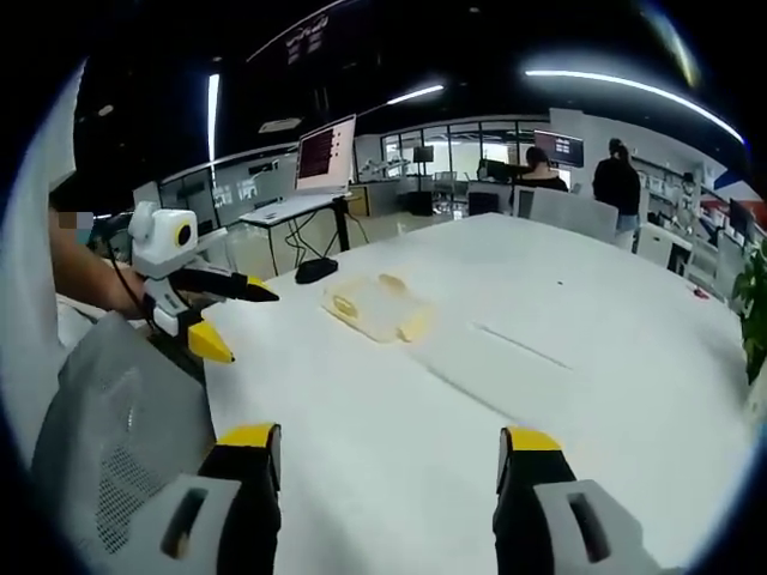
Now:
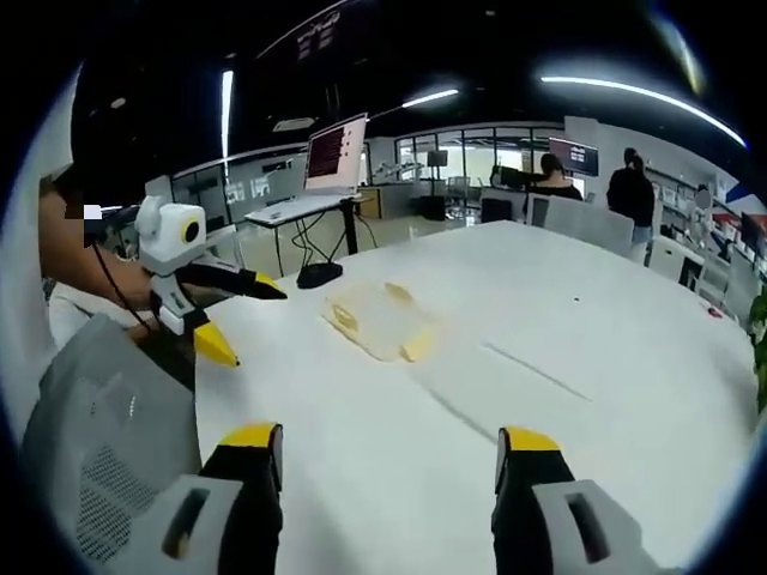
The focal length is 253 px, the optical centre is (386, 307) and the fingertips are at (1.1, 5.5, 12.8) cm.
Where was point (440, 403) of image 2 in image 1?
[437, 377]
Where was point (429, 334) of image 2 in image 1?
[423, 318]
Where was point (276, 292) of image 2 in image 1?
[268, 294]
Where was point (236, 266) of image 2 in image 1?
[228, 270]
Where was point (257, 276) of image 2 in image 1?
[248, 279]
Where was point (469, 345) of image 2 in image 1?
[460, 326]
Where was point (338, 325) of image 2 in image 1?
[339, 314]
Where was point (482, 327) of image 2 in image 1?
[472, 310]
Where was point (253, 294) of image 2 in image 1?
[245, 296]
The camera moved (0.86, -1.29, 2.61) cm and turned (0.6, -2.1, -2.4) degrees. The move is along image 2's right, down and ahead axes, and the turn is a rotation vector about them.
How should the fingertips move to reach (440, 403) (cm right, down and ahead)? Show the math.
Same point in image 1: (437, 377)
Lens distortion: too large to triangulate
Depth by eye ≈ 22.9 cm
Right of the camera ≈ 5.3 cm
Down from the camera ≈ 9.3 cm
Offset = (right, down, depth) − fingertips = (5.3, 9.3, 22.9) − (1.1, 5.5, 12.8) = (4.2, 3.8, 10.1) cm
Is that point where the fingertips would close? no
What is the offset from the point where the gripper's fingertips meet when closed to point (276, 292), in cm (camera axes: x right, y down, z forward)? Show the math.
Same point in image 1: (268, 294)
Lens distortion: small
Corrected for the turn = (268, 294) rotated by (-0.6, 2.1, 2.4) degrees = (280, 292)
Parallax in x = 280 − 276 = 4 px, too small to triangulate
Depth by eye ≈ 28.9 cm
Right of the camera ≈ -13.5 cm
Down from the camera ≈ -1.7 cm
Offset = (right, down, depth) − fingertips = (-13.5, -1.7, 28.9) − (1.1, 5.5, 12.8) = (-14.6, -7.2, 16.1) cm
Is that point where the fingertips would close? no
